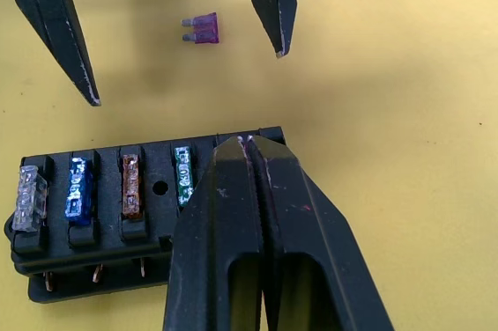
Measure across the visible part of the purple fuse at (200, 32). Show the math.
Real size ≈ 1.4 cm
Edges: (199, 16), (201, 43)
Size in pixels = √((201 - 199)² + (43 - 16)²) = 27 px
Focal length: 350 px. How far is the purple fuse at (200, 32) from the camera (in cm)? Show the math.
Distance from the camera = focal length × real size / size in pixels = 350 × 1.4 / 27 = 18.1 cm
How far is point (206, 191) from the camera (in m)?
0.07
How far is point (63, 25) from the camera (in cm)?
11.5
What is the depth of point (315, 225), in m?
0.06
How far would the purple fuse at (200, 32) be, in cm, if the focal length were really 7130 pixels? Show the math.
Distance from the camera = focal length × real size / size in pixels = 7130 × 1.4 / 27 = 369.7 cm
